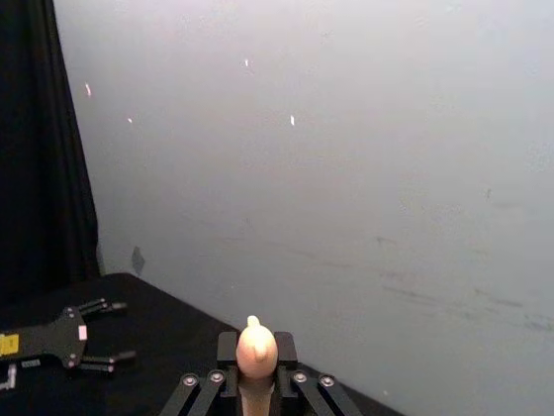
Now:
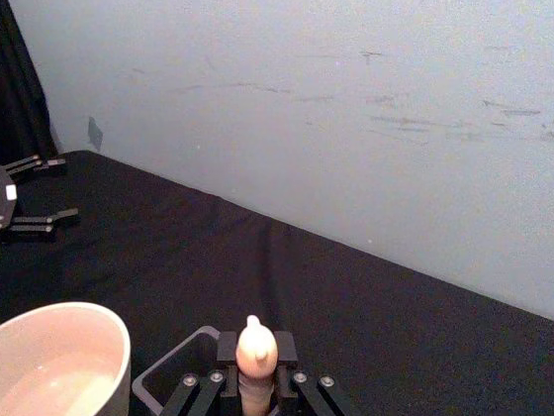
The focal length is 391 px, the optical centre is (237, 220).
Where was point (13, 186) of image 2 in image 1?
[84, 327]
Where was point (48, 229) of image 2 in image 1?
[110, 369]
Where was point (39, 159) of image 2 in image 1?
[104, 302]
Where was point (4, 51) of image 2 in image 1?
[71, 185]
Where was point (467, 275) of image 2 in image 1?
out of view
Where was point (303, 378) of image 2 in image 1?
on the gripper
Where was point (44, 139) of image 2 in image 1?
[90, 260]
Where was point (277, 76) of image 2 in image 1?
[305, 243]
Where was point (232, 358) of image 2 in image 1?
on the gripper
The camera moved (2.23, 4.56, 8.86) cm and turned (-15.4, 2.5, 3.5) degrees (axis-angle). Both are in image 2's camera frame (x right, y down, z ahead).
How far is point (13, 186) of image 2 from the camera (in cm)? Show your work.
In image 1: (84, 327)
Lens distortion: small
With the camera's turn undone = (84, 327) rotated by (15.4, -2.5, -3.5) degrees = (74, 230)
Disparity in x = 74 - 13 = 61 px
Pixels from centre = 74 - 237 = -163 px
Depth = (focal length · move right - pixels from centre · move ahead) / disparity = (391 · 2.23 - (-163) · 8.86) / 61 = (871.93 - (-1444.18)) / 61 = 2316.11 / 61 = 38.0 cm
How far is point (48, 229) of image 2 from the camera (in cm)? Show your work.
In image 1: (110, 369)
Lens distortion: small
With the camera's turn undone = (110, 369) rotated by (15.4, -2.5, -3.5) degrees = (105, 266)
Disparity in x = 105 - 48 = 57 px
Pixels from centre = 105 - 237 = -132 px
Depth = (focal length · move right - pixels from centre · move ahead) / disparity = (391 · 2.23 - (-132) · 8.86) / 57 = (871.93 - (-1169.52)) / 57 = 2041.45 / 57 = 35.8 cm
